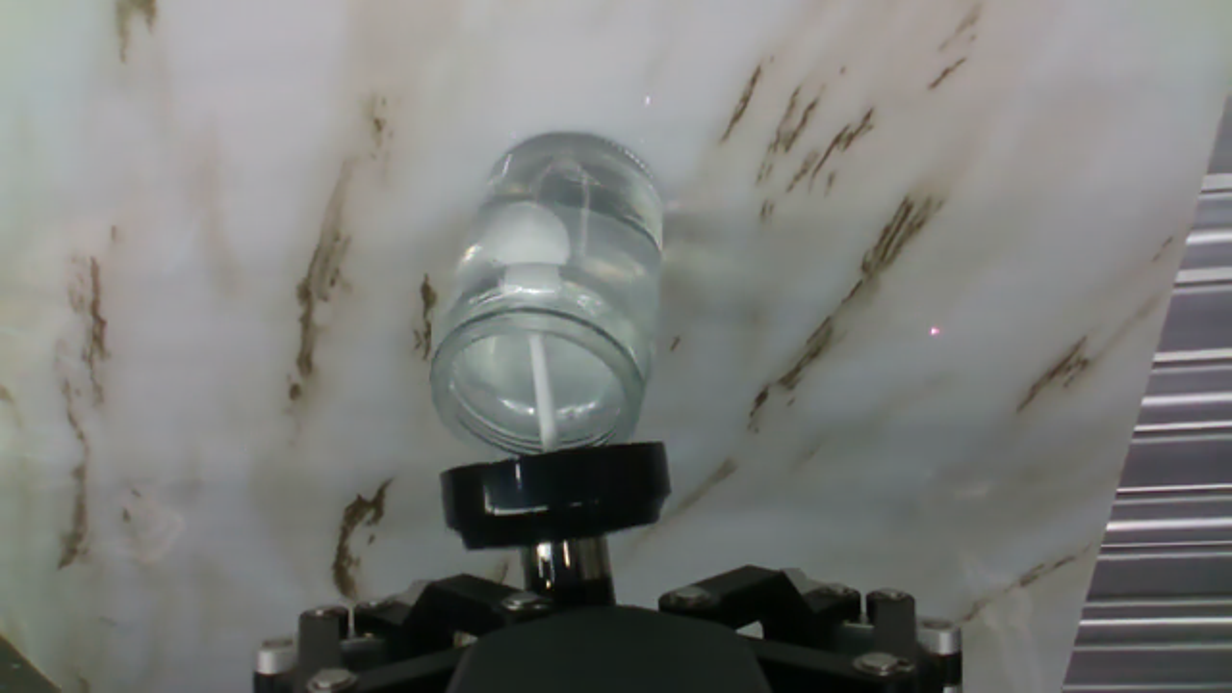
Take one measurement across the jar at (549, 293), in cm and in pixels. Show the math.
Real size ~ 6.1 cm
Edges: (456, 269), (655, 321)
Apparent size = sqrt((655 - 456)**2 + (321 - 269)**2) = 206 px
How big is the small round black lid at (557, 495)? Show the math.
Real size ~ 6.1 cm
Edges: (444, 512), (669, 480)
Apparent size = sqrt((669 - 444)**2 + (512 - 480)**2) = 227 px
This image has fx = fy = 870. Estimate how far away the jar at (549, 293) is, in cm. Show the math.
Depth = focal length * real size / apparent size = 870 * 6.1 / 206 = 25.8 cm
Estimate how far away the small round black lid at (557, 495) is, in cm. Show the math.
Depth = focal length * real size / apparent size = 870 * 6.1 / 227 = 23.4 cm
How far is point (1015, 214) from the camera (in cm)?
30.3
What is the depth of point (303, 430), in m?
0.402
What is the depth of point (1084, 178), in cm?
29.3
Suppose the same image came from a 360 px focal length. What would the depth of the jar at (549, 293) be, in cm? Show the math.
Depth = focal length * real size / apparent size = 360 * 6.1 / 206 = 10.7 cm
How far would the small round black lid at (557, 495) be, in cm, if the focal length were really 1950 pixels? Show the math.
Depth = focal length * real size / apparent size = 1950 * 6.1 / 227 = 52.4 cm
